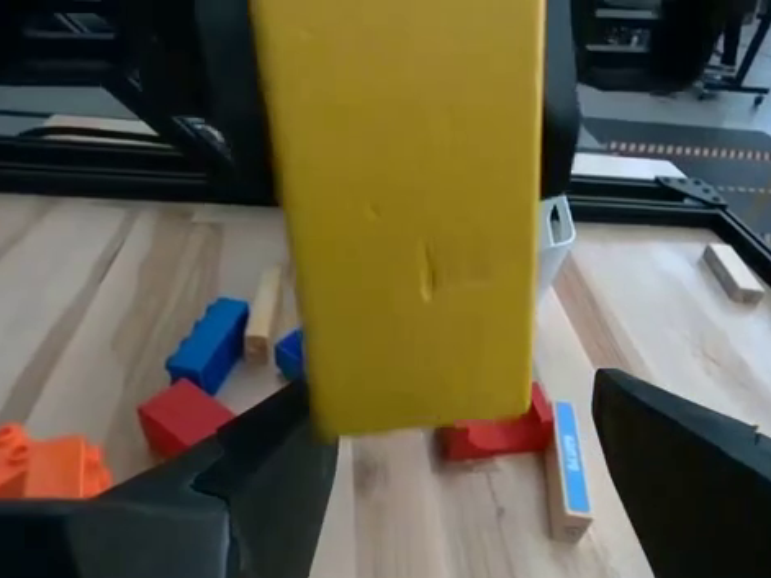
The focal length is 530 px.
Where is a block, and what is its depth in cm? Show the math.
Pixel: (401, 213)
Opposite edges: (285, 218), (537, 218)
Apparent size = 537 - 285 = 252 px
True size ≈ 3.0 cm
Depth = focal length * true size / apparent size = 530 * 3.0 / 252 = 6.3 cm
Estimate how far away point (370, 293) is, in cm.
6.5
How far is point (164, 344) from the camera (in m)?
0.344
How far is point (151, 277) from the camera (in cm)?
39.5
